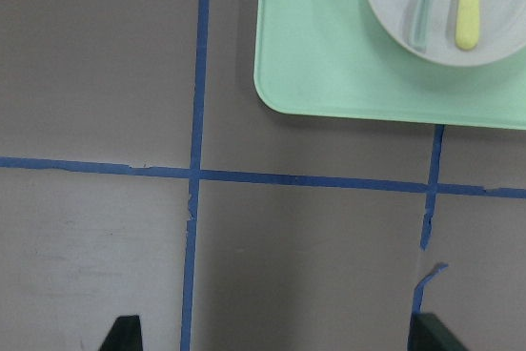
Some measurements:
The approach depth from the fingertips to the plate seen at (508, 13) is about 0.311 m.
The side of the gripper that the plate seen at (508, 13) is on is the right.
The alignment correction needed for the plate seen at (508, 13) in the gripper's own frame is 0.235 m to the right and 0.176 m up.
